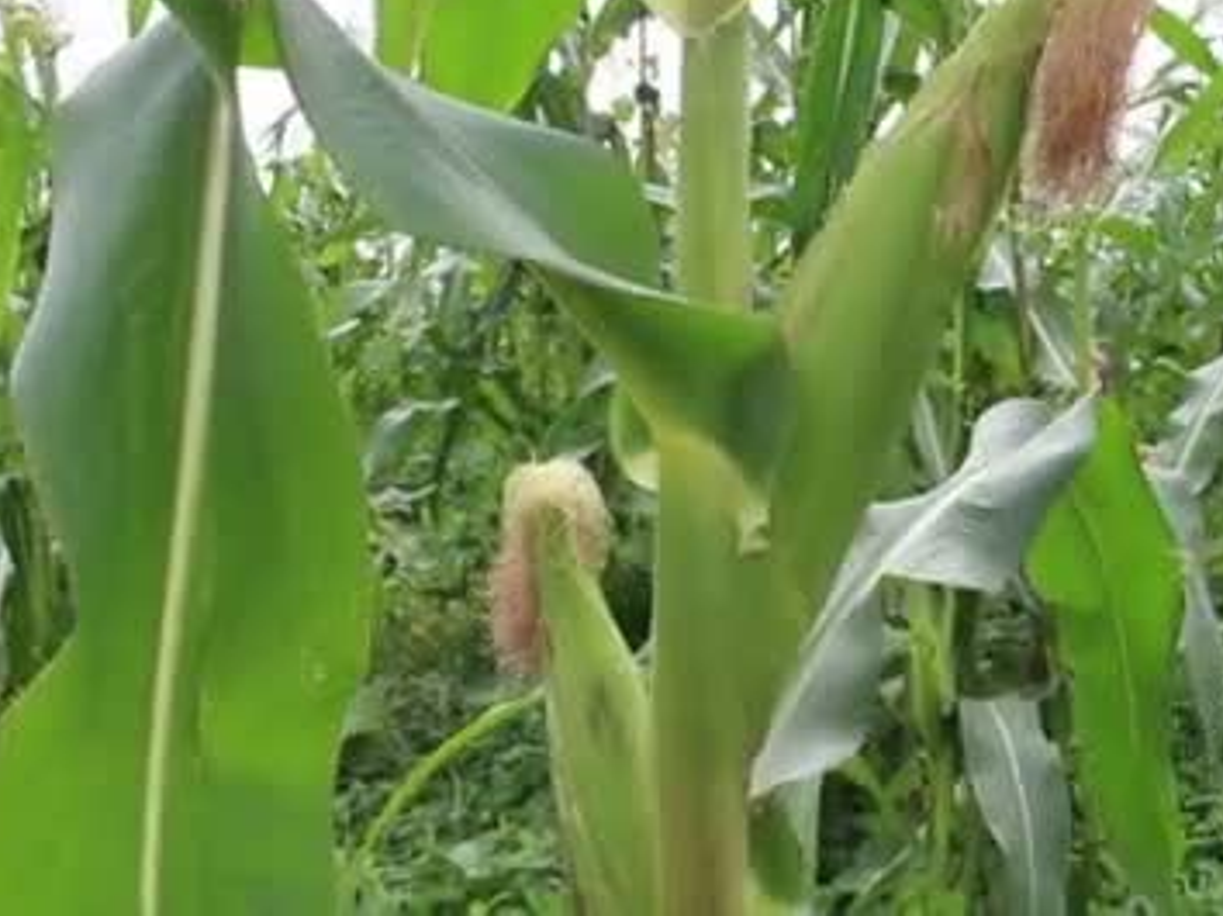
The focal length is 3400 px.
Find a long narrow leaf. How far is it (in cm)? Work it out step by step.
Position in the image: (924, 554)
Edges: (751, 789), (1083, 402)
Span in pixels = sqrt((1083 - 751)^2 + (789 - 402)^2) = 510 px
Real span: about 19.6 cm
Depth = focal length * real span / span in pixels = 3400 * 19.6 / 510 = 130.7 cm
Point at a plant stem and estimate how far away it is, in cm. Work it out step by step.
Position in the image: (716, 167)
Edges: (713, 298), (720, 25)
Span in pixels = sqrt((720 - 713)^2 + (298 - 25)^2) = 273 px
Real span: about 9.4 cm
Depth = focal length * real span / span in pixels = 3400 * 9.4 / 273 = 117.1 cm
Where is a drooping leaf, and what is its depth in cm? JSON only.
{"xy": [485, 188], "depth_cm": 105.1}
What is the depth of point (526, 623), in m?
1.267
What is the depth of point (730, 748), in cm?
117.5
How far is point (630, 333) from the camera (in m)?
1.099
